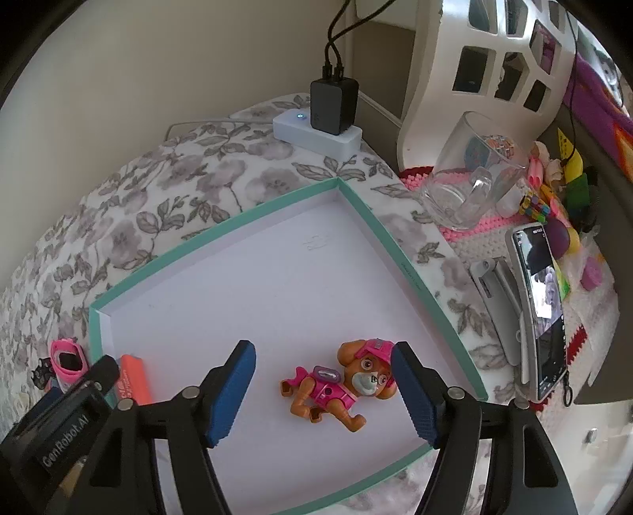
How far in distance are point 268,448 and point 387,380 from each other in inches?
4.08

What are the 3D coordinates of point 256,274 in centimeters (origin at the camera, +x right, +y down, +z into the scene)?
(-5.6, -0.4, 20.8)

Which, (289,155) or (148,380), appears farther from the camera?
(289,155)

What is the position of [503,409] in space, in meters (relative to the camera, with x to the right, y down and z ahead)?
(0.066, 0.047, 0.060)

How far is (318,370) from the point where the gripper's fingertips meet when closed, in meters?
0.028

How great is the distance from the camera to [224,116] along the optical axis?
33.6 cm

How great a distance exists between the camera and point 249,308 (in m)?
0.195

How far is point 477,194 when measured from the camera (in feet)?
0.506

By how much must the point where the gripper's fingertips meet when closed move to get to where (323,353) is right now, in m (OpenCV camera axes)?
(0.001, 0.020, 0.050)

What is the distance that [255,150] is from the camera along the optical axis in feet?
0.937

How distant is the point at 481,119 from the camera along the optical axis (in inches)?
6.75

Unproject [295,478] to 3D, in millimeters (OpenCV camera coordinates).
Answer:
(-19, 151, 138)

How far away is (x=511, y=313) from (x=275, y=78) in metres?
0.522

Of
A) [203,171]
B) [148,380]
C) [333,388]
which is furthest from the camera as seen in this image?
[203,171]

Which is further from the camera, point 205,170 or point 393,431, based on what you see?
point 205,170

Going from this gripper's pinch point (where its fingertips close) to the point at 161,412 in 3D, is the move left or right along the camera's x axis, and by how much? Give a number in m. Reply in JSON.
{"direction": "left", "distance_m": 0.056}

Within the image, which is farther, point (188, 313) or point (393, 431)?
point (188, 313)

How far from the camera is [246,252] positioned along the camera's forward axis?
0.217 metres

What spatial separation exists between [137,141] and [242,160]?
0.273 metres

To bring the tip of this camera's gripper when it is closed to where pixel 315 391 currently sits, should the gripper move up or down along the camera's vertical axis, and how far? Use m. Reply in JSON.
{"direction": "down", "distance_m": 0.036}

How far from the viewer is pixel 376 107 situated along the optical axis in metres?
0.333

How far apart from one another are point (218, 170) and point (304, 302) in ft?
0.691

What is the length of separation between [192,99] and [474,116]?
1.454 ft

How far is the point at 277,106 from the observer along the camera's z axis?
0.340 metres

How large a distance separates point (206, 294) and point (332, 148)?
0.215 metres

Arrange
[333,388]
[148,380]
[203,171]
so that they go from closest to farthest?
1. [333,388]
2. [148,380]
3. [203,171]

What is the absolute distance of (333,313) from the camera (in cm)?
19.3
